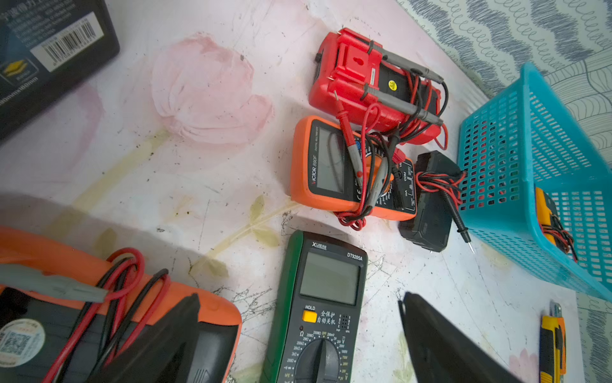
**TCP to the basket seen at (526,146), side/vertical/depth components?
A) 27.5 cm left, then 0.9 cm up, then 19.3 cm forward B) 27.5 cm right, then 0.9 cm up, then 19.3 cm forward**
B

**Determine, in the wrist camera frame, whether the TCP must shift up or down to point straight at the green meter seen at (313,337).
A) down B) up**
A

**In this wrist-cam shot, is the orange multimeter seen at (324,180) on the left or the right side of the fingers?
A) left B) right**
B

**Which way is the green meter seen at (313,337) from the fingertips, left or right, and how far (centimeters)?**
1.0 cm right

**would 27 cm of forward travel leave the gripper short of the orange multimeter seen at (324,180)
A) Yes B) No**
B

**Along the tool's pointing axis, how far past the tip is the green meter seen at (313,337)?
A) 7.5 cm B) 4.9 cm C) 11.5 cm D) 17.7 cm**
B

